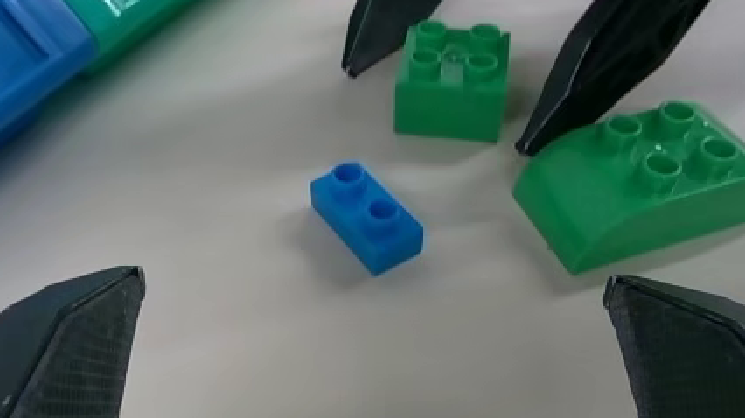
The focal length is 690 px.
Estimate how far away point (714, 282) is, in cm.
16.1
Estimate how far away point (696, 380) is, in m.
0.08
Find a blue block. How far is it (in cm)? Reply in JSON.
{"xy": [354, 205], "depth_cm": 17.9}
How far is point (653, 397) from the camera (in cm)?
9.1
